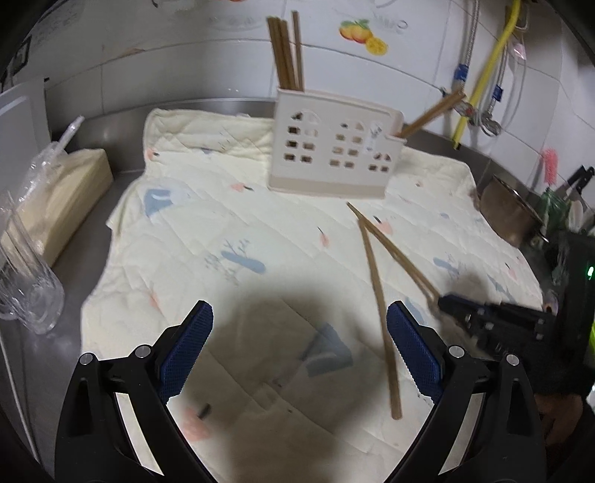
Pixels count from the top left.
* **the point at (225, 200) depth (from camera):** 283 millimetres
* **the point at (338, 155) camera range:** 290 millimetres
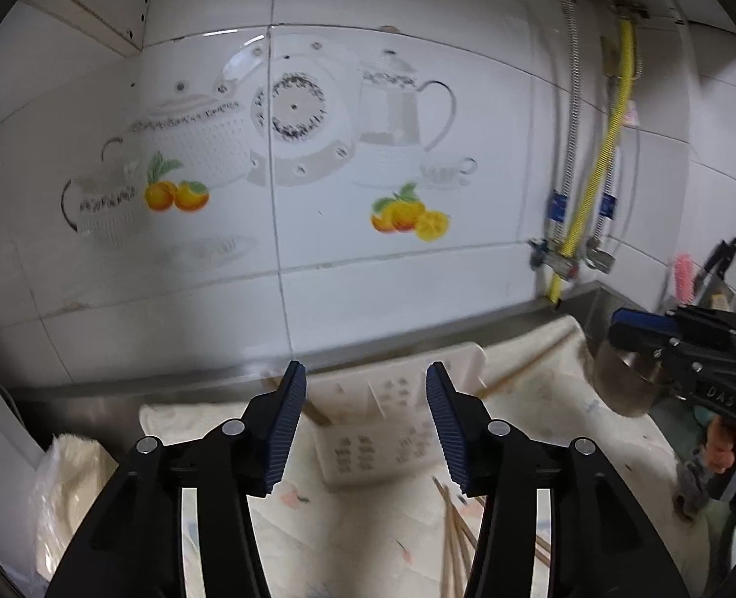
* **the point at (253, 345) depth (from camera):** 331 millimetres
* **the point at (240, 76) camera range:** 196 millimetres
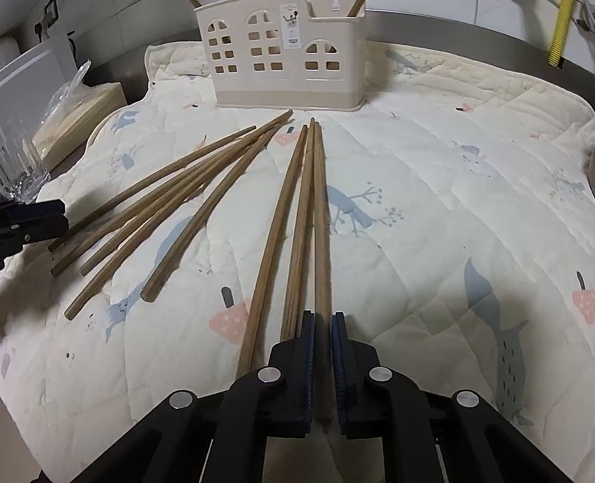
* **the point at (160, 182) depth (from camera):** 234 millimetres
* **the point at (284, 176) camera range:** 208 millimetres
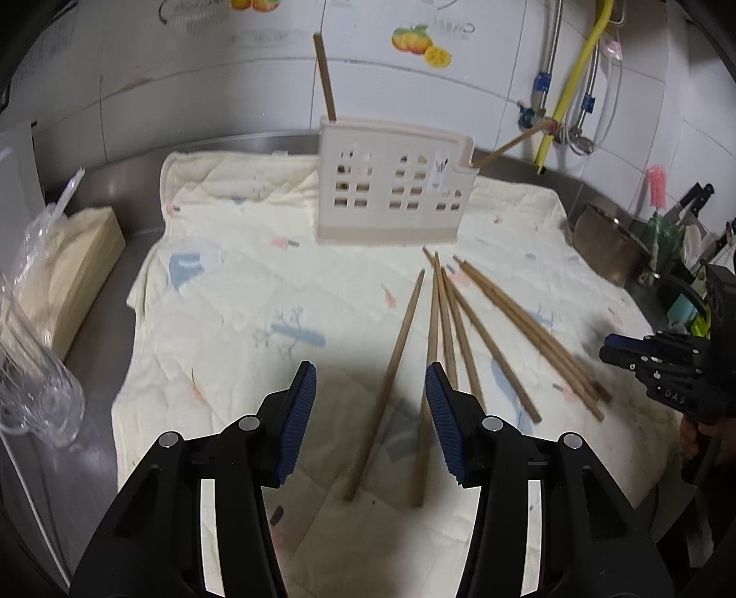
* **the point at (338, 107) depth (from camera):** 330 millimetres
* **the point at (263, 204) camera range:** 346 millimetres
